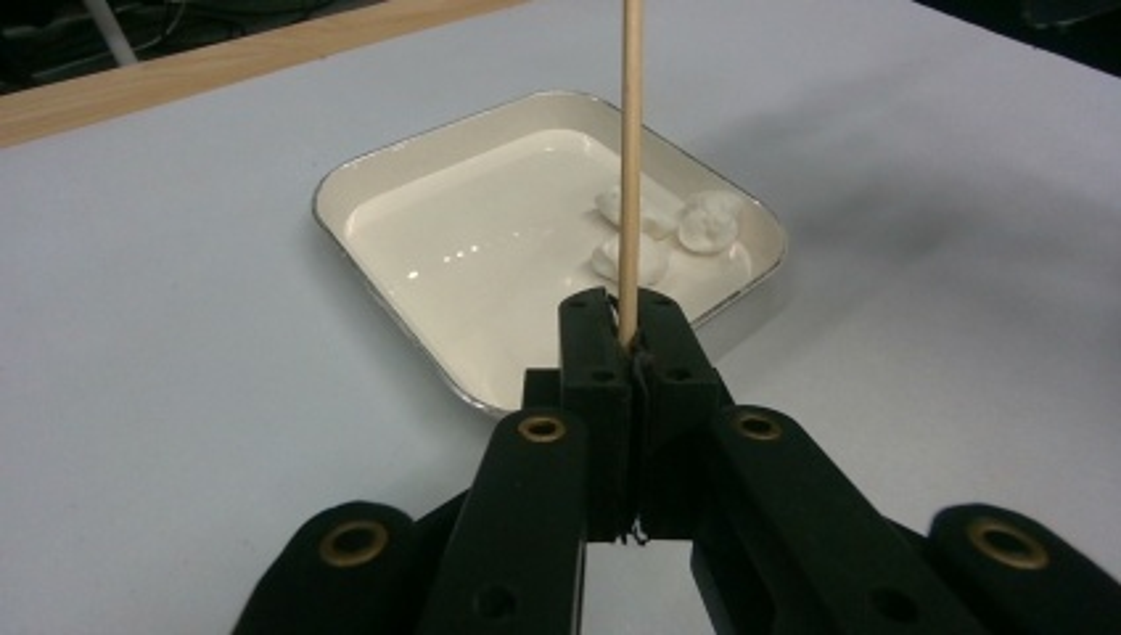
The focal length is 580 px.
Prompt: Towing the marshmallow located at (707, 231) and the thin wooden skewer located at (627, 313) away from the lens together, is the thin wooden skewer located at (627, 313) the trailing one?
Response: yes

Prompt: A time-of-flight sensor at the camera times light round trips. Which gives the shorter round trip: the marshmallow located at (707, 231) or the thin wooden skewer located at (627, 313)?
Response: the thin wooden skewer

